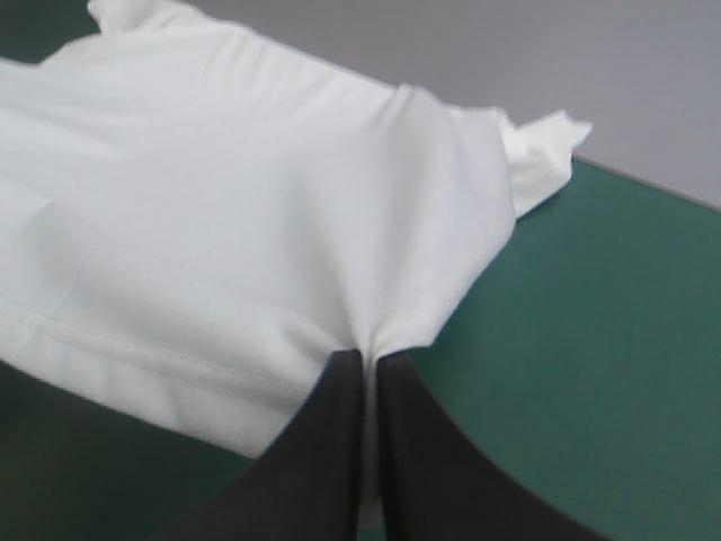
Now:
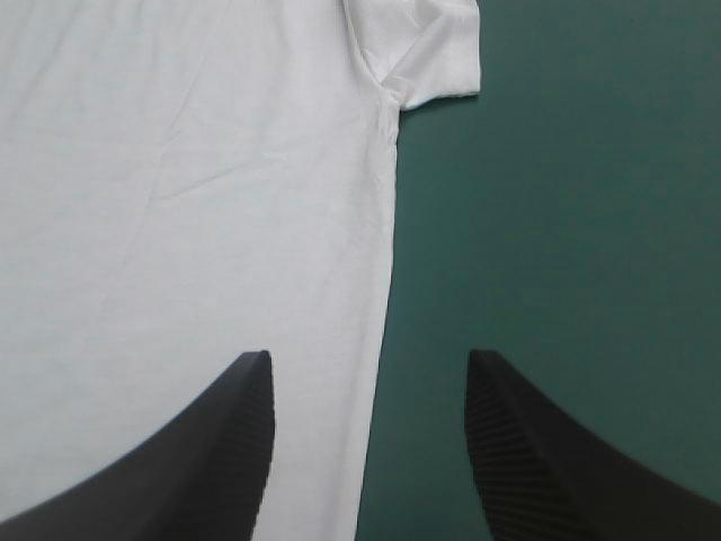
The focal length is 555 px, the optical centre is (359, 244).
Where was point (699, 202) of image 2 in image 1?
out of view
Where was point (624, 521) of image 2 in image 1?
on the gripper
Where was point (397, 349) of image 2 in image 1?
out of view
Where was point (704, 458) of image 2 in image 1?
out of view
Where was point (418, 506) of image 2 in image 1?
out of view
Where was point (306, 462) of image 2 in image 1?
out of view
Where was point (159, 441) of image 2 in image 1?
on the gripper
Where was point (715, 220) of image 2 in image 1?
out of view
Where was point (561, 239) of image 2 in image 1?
out of view
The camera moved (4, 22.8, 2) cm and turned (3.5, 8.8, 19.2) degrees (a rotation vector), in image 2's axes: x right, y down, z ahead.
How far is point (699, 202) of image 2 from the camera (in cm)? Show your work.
Same point in image 1: out of view, so can't triangulate
Depth by eye ~ 33.7 cm
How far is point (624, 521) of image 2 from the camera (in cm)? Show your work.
Same point in image 1: it moves with the camera, so can't triangulate
Depth by eye ~ 6.2 cm
